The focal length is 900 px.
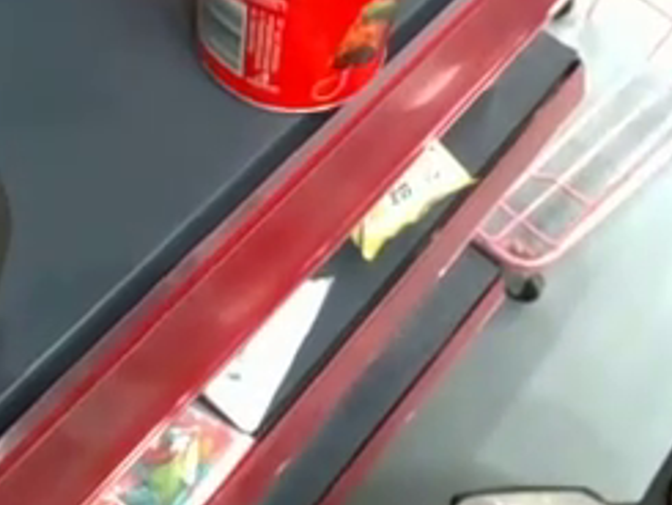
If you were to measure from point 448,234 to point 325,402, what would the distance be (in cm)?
18.6

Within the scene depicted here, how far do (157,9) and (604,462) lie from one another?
1162mm

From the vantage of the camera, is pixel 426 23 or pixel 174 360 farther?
pixel 426 23

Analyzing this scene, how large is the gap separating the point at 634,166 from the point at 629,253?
0.459ft

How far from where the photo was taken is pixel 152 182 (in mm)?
278

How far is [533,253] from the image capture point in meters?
1.23

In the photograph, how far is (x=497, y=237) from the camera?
3.993 feet

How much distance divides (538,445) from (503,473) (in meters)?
0.07

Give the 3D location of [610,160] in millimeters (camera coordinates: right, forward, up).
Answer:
(430, 1442, 144)

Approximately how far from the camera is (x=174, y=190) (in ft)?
0.91

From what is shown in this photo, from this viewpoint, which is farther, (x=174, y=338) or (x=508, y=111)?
(x=508, y=111)

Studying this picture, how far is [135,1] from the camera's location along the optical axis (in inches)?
12.33

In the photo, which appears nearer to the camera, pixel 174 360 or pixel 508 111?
pixel 174 360

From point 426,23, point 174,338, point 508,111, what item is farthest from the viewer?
point 508,111

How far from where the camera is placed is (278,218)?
28.8 centimetres

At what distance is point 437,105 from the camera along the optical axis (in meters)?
0.34

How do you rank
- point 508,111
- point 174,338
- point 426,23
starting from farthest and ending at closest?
point 508,111, point 426,23, point 174,338

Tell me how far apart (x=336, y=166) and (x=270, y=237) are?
1.41 inches

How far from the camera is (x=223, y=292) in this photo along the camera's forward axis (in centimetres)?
27.9

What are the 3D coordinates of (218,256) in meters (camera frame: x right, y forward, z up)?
(-0.036, 0.274, -0.001)

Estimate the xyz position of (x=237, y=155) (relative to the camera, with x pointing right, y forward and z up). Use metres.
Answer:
(-0.032, 0.287, 0.031)

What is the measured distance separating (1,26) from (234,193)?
0.10m

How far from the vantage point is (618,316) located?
1.42 meters
